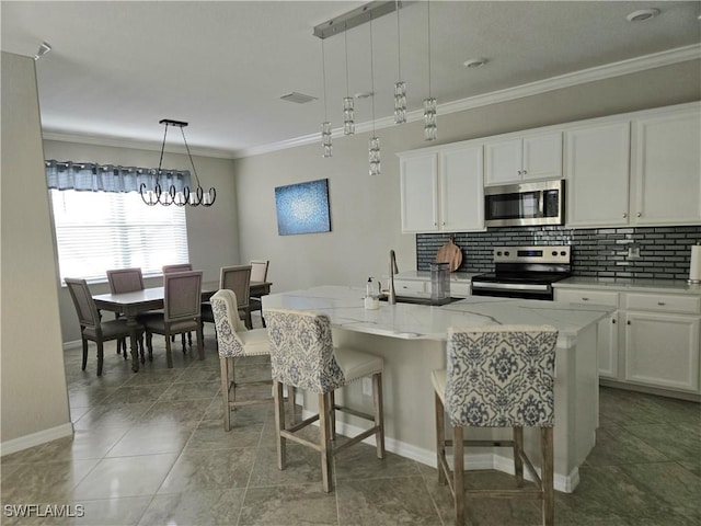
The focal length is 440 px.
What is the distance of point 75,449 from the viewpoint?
9.60 feet

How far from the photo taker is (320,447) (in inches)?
92.4

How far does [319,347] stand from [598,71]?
3.47 m

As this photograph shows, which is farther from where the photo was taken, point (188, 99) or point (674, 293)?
point (188, 99)

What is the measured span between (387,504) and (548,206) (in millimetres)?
2906

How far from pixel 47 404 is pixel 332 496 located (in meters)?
2.16

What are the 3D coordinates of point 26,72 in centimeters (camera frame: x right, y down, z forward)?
(-217, -128, 297)

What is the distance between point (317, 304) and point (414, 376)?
2.67 ft

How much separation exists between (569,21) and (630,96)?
4.08 ft

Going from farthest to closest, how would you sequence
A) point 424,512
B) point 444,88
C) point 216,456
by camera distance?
1. point 444,88
2. point 216,456
3. point 424,512

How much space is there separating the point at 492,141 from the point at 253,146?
3.98 m

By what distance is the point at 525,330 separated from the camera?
1747mm

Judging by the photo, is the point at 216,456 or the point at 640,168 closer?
the point at 216,456

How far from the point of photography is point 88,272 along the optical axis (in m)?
5.86

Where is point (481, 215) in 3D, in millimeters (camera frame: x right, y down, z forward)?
(1287, -469, 4348)

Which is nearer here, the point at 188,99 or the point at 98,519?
the point at 98,519

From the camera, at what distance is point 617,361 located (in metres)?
3.48

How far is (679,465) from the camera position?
8.15ft

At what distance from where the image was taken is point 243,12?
8.67 feet

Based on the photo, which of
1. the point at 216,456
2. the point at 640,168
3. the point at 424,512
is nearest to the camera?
the point at 424,512

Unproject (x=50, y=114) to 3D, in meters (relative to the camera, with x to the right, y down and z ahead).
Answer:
(-3.17, -1.57, 4.68)

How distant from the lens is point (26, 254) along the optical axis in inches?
117

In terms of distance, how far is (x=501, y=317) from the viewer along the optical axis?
236 centimetres
